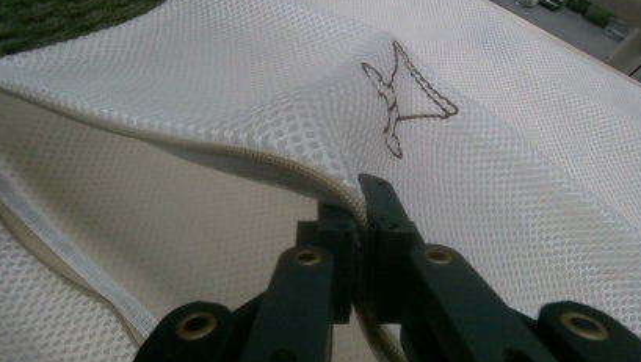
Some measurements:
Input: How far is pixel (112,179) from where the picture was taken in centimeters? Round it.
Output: 18
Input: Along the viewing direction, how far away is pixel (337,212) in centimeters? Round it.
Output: 9
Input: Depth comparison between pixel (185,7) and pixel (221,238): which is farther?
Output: pixel (185,7)
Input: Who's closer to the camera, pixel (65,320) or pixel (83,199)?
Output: pixel (65,320)
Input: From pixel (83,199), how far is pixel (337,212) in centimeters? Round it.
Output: 15
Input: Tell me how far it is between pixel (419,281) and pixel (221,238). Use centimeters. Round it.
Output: 13
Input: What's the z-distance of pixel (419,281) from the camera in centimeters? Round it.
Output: 7
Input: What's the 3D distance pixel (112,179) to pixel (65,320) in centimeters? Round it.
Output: 7
